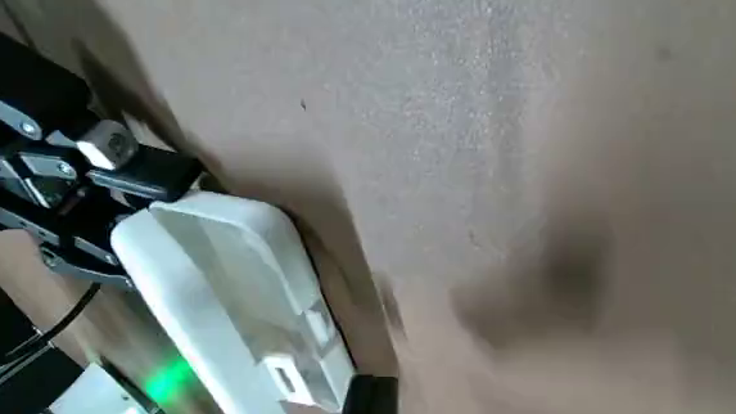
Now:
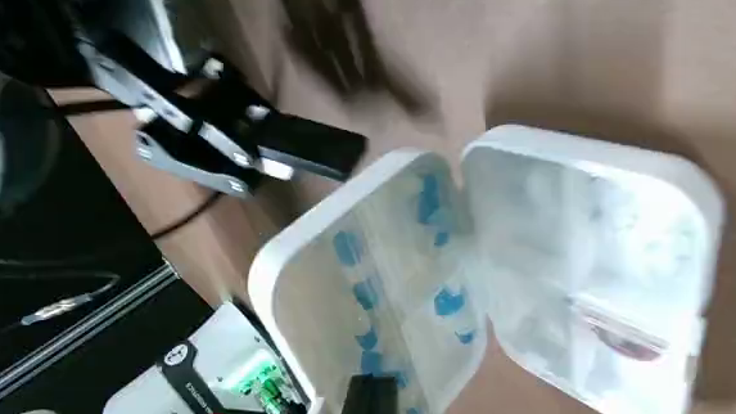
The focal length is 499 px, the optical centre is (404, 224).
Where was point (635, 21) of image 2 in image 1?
[220, 121]
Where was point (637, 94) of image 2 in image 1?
[243, 167]
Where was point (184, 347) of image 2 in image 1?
out of view
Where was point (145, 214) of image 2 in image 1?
[5, 282]
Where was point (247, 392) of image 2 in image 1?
out of view
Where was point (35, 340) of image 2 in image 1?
out of view
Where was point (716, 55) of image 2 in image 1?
[261, 144]
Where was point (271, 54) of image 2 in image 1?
hidden
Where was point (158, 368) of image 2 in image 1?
out of view
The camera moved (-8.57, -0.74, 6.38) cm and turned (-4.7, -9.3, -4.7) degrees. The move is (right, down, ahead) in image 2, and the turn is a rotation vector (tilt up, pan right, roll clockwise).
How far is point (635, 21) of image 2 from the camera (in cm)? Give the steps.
In image 1: (220, 121)
Lens distortion: small
With the camera's turn undone = (220, 121) rotated by (4.7, 9.3, 4.7) degrees = (315, 72)
Shift in x = 315 - 635 = -320 px
Pixels from centre = 315 - 404 = -89 px
Depth = (focal length · move right - pixels from centre · move ahead) / shift = (499 · (-8.57) - (-89) · 6.38) / (-320) = (-4276.43 - (-567.82)) / (-320) = -3708.61 / (-320) = 11.6 cm
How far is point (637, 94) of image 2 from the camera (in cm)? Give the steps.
In image 1: (243, 167)
Lens distortion: small
With the camera's turn undone = (243, 167) rotated by (4.7, 9.3, 4.7) degrees = (334, 118)
Shift in x = 334 - 637 = -303 px
Pixels from centre = 334 - 404 = -70 px
Depth = (focal length · move right - pixels from centre · move ahead) / shift = (499 · (-8.57) - (-70) · 6.38) / (-303) = (-4276.43 - (-446.6)) / (-303) = -3829.83 / (-303) = 12.6 cm
